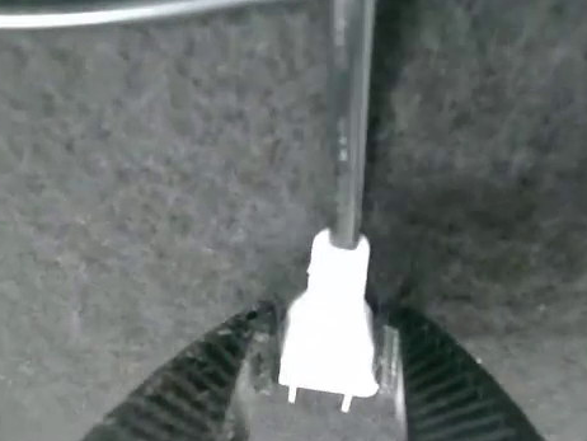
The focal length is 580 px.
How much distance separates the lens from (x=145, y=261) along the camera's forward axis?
11.2 cm

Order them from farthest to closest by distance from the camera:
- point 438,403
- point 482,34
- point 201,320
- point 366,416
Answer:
1. point 366,416
2. point 201,320
3. point 438,403
4. point 482,34

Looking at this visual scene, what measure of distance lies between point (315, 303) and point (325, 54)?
0.05 meters

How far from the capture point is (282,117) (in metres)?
0.08

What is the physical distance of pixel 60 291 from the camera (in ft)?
0.41

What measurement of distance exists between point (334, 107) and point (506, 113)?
0.074 feet

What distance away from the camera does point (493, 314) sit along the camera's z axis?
0.11 meters

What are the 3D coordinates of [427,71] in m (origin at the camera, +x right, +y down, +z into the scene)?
(0.017, -0.019, 0.073)

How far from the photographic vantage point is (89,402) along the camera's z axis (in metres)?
0.17

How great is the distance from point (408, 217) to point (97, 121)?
0.05 meters

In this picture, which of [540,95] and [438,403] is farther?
[438,403]

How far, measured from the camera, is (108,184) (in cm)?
9.8

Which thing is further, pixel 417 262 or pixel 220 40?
pixel 417 262

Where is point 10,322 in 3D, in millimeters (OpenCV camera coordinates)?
(-67, 24, 140)

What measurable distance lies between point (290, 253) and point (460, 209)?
3.2 cm

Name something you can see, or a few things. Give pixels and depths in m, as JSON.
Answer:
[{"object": "white two-prong plug", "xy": [329, 348], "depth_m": 0.110}]

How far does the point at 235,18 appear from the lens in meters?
0.07

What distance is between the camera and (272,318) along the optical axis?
0.380 feet
